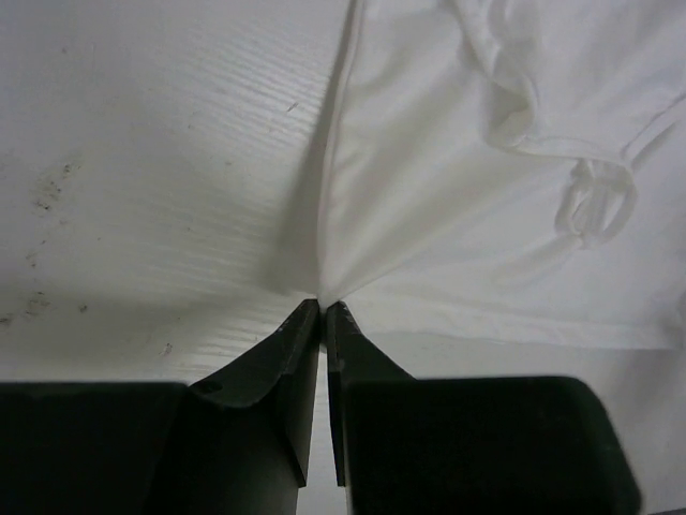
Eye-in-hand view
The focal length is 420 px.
(1) By how much does the camera's distance to point 652,330 exceed its distance to point 74,166? A rough figure will do.
Solution: ~19 centimetres
(2) I need the depth offset of point 592,145 relative to point 414,229, please. A rough figure will do.
Solution: ~3 centimetres
(3) Distance of point 501,138 from the lens? A rough figure will do.
Solution: ~20 centimetres
(4) I need to know: is point 626,224 nearer the camera than point 301,58 is? Return a boolean.
Solution: false
(5) Using depth, how far is point 74,166 from point 414,229? A rough figure will do.
Solution: ~13 centimetres
(6) Say how far point 592,145 is from point 626,224. A rough figure will do.
Solution: ~7 centimetres
